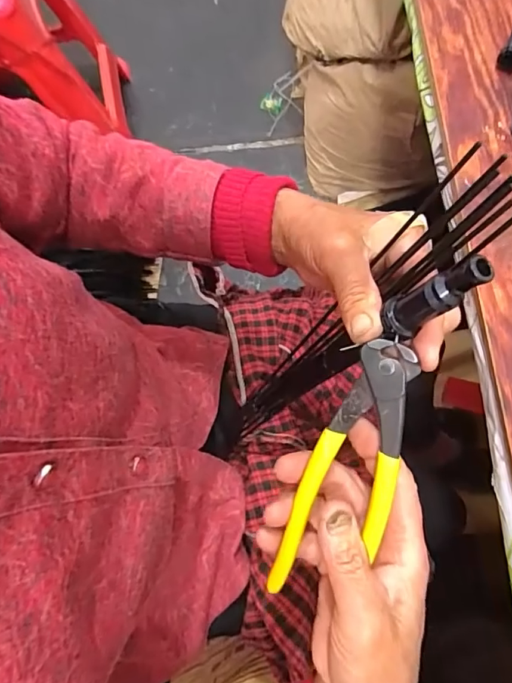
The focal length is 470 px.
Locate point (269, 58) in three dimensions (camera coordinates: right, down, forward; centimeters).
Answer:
(5.7, -97.8, 157.5)

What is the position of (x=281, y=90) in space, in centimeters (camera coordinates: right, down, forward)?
(8.4, -73.2, 133.3)

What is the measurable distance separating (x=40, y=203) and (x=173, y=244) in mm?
87

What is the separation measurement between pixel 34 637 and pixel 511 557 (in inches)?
13.61

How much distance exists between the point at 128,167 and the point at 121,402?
16.5 cm

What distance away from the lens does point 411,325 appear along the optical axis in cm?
23.8

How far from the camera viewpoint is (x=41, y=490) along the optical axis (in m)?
0.228

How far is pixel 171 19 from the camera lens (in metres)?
1.580

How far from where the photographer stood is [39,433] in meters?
0.231

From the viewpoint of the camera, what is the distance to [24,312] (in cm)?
22.6

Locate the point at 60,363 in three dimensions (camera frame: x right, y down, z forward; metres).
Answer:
(-0.092, 0.010, 0.244)

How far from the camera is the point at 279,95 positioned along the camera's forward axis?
1.345m

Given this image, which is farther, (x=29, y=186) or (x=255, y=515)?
(x=255, y=515)

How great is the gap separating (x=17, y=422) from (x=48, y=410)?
0.058 feet

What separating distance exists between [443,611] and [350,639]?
102.8 centimetres

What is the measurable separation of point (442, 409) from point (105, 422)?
93.3 centimetres

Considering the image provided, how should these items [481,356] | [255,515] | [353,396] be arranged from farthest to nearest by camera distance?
[255,515] → [481,356] → [353,396]

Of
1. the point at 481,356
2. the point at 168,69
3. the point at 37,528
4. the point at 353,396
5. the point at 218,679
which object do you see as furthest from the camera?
the point at 168,69

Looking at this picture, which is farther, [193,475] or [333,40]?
[333,40]

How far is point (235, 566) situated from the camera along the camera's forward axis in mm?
476

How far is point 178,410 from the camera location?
0.430 m

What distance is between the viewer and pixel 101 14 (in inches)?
63.27
